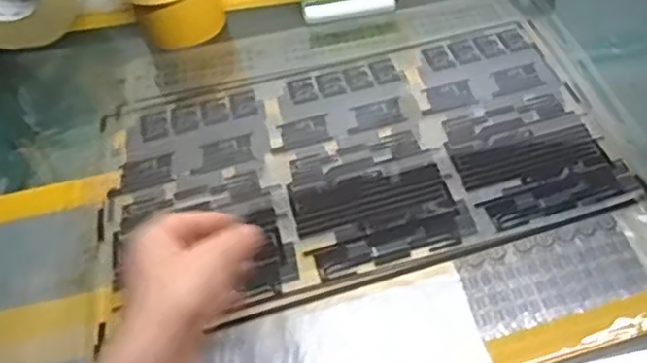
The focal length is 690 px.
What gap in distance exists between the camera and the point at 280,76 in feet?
2.277

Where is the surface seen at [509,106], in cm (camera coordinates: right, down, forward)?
(16.8, -6.8, 60.2)

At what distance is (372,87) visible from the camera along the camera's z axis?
2.159ft

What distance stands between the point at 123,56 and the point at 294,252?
46.1 centimetres

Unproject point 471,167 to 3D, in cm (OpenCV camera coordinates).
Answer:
(12.3, -1.2, 55.9)

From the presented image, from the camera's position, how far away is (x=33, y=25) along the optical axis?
80.1cm

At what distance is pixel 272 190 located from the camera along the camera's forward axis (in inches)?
22.74

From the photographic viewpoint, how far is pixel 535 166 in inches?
21.46

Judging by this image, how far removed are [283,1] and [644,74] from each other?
1.749 ft

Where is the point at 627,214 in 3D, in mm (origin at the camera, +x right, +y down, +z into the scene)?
(232, 26, 497)

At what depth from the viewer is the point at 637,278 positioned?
0.455 m

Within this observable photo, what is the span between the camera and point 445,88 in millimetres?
638

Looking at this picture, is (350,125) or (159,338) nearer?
(159,338)

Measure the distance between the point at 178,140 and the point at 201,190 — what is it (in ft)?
0.240

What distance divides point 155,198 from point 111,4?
12.54 inches

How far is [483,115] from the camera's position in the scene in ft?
1.981

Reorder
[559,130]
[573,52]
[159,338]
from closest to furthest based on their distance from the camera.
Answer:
[159,338]
[559,130]
[573,52]

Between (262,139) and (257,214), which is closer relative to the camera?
(257,214)

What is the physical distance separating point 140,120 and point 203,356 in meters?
0.282

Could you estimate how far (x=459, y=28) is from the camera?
707mm

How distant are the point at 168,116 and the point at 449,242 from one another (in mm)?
303

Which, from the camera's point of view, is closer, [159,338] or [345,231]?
[159,338]

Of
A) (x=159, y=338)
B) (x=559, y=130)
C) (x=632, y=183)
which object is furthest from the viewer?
(x=559, y=130)
